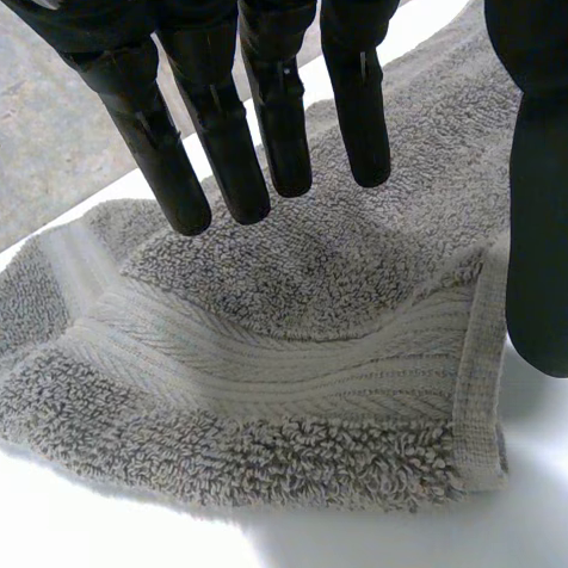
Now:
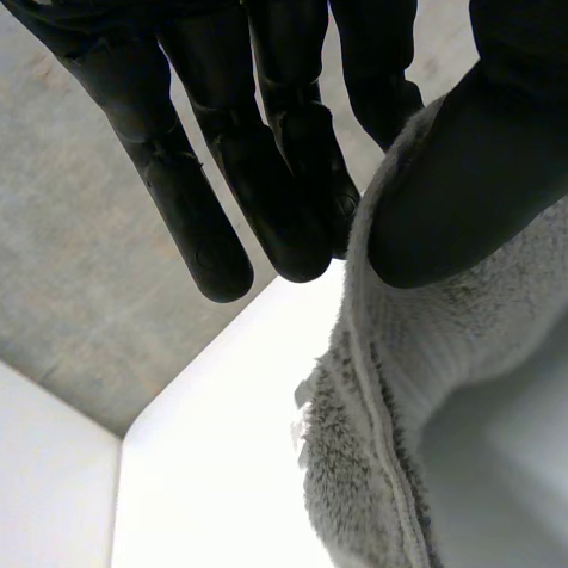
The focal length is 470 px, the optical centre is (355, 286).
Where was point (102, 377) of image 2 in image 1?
out of view
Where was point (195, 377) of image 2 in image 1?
out of view
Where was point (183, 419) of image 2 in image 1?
out of view
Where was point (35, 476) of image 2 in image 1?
out of view
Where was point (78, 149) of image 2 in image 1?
out of view
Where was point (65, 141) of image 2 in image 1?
out of view
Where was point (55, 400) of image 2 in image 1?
out of view
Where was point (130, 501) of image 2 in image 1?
out of view
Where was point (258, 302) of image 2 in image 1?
[14, 249]
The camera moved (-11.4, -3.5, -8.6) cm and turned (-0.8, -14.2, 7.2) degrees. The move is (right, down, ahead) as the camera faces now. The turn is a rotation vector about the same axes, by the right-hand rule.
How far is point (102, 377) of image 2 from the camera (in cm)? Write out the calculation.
Match in image 1: out of view, so can't triangulate
Estimated depth ≈ 68.6 cm
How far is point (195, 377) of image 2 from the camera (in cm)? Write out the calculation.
Match in image 1: out of view, so can't triangulate
Estimated depth ≈ 67.4 cm
